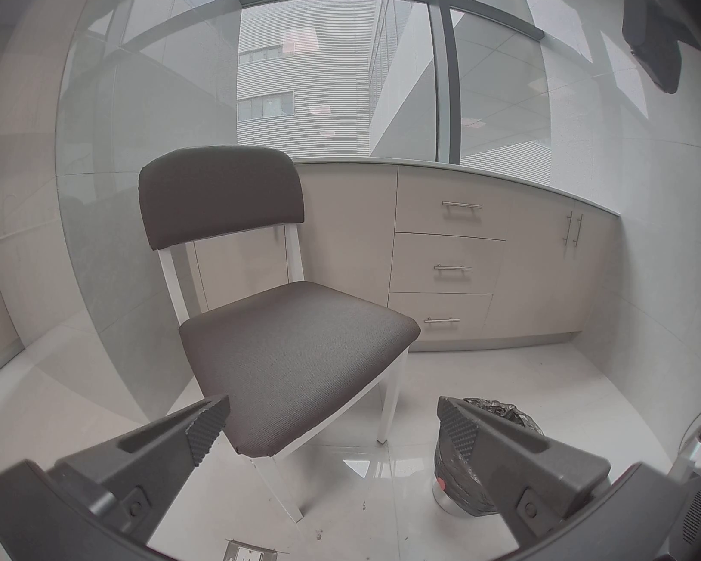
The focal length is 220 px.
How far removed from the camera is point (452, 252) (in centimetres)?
78.4

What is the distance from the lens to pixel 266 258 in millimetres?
776

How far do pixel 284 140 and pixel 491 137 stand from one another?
3.866 ft

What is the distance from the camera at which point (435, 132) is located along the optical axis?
1104 mm

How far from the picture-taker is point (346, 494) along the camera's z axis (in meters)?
0.435

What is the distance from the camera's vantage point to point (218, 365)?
0.282m

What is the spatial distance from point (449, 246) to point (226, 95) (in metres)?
1.316

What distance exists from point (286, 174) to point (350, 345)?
448 mm

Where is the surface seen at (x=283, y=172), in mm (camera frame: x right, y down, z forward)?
(-166, -277, 520)

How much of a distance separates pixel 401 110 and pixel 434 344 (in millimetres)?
1247

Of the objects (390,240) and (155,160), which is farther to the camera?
(390,240)

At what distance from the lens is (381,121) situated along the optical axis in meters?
1.091

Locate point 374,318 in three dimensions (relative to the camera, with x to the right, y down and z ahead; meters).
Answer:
(0.046, 0.073, 0.423)

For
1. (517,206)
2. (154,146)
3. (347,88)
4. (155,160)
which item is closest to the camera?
(155,160)

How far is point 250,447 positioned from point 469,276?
2.868 feet

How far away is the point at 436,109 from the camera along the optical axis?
104.7cm

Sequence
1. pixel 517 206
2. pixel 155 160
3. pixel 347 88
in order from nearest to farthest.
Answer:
pixel 155 160 → pixel 517 206 → pixel 347 88

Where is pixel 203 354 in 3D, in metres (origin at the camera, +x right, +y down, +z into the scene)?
(-0.235, 0.119, 0.300)

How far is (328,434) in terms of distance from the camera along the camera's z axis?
0.611 m

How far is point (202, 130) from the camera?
0.744 metres

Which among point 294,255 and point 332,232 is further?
point 332,232

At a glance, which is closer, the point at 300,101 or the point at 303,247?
the point at 303,247

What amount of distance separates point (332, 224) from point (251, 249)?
1.010 feet
